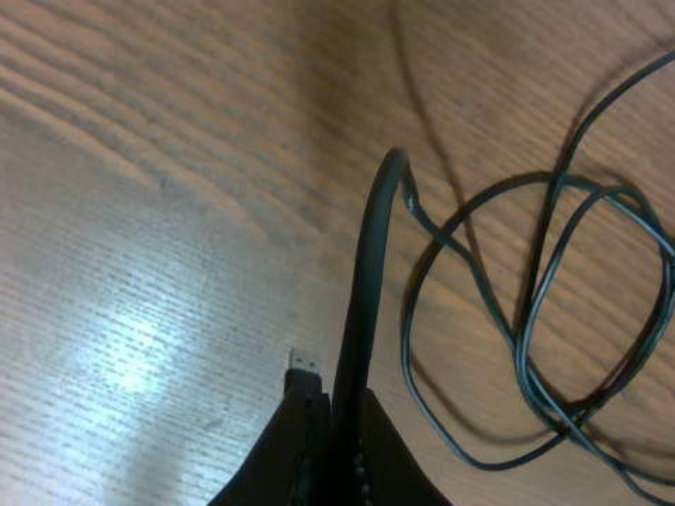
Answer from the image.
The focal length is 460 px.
Please tell me the depth of the spot at [467, 239] as seen from the camera. In centimeters, please. Reply in plain English.
The camera is separated from the spot at [467, 239] by 25.7 centimeters.

Let me know the depth of the spot at [401, 59]. In centimeters, please. Reply in plain English.
The camera is separated from the spot at [401, 59] by 23.3 centimeters.

Is it the case that the spot at [497, 92] is closer to the camera than the spot at [605, 309]? Answer yes or no.
Yes

depth from camera for the spot at [184, 280]
In centimeters, please. Reply in plain English.
In this image, the depth of the spot at [184, 280] is roughly 23.6 centimeters.

how far away is the spot at [217, 248] from the camera in this shot
In centimeters, please. Reply in plain English.
Looking through the camera, the spot at [217, 248] is about 23.6 centimeters away.

Depth estimate for the spot at [128, 413], please. In centimeters, please. Reply in plain English.
The spot at [128, 413] is at a depth of 24.5 centimeters.

For the log: distance between the spot at [605, 309] and the spot at [217, 248] (centimeters)? Reply in plain English.
From the spot at [605, 309] to the spot at [217, 248] it is 23.4 centimeters.

